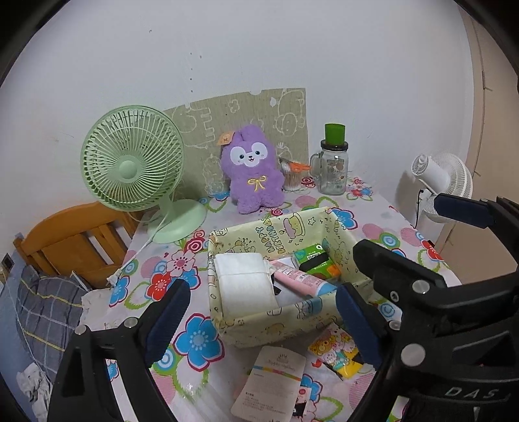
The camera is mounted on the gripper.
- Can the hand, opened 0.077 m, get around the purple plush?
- no
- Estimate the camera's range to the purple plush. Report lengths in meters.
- 0.460 m
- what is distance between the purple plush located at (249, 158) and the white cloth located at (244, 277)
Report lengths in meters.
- 0.318 m
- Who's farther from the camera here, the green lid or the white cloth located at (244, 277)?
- the green lid
